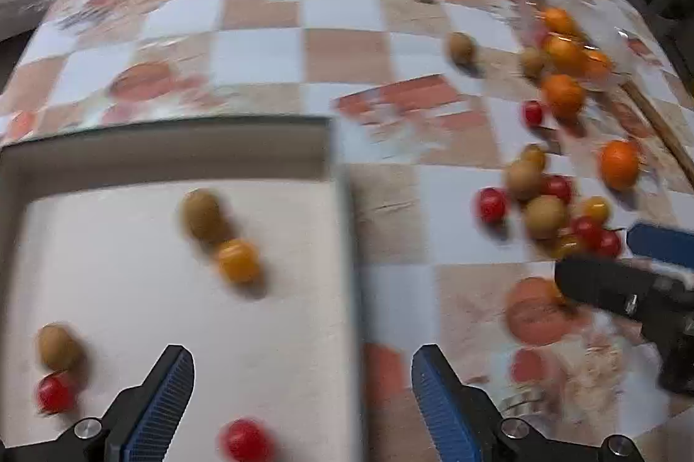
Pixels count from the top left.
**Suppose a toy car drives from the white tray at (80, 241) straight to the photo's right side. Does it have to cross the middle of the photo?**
Yes.

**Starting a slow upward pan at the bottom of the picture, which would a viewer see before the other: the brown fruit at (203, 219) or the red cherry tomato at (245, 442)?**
The red cherry tomato.

